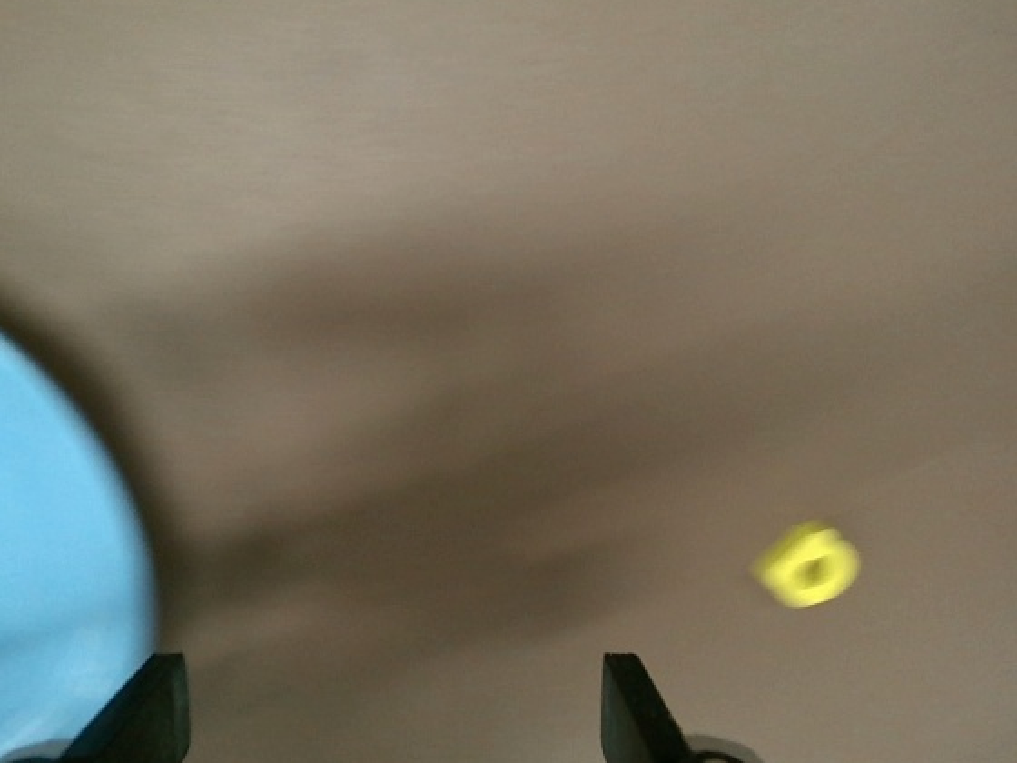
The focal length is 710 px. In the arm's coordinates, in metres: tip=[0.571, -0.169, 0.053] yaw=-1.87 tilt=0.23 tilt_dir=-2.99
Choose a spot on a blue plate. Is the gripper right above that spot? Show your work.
Blue plate: at (6, 585)
Spot straight below the gripper: (389, 546)
Gap right in the image: about -0.112 m
Gap up in the image: about 0.000 m
Image right, in the arm's axes = (cos(yaw), sin(yaw)) = (cos(-1.87), sin(-1.87)) = (-0.295, -0.956)
Image up, in the arm's axes = (-sin(yaw), cos(yaw)) = (0.956, -0.295)
Move = gap right * image right + gap up * image up = -0.112 * (-0.295, -0.956) + 0.000 * (0.956, -0.295) = (0.033, 0.107) m
Target = tip + move = (0.571, -0.169) + (0.033, 0.107) = (0.604, -0.062) m
Length of the move = sqrt(0.033^2 + 0.107^2) = 0.112 m
Lined up (within 0.02 m)? 0.112 >= 0.02, so no
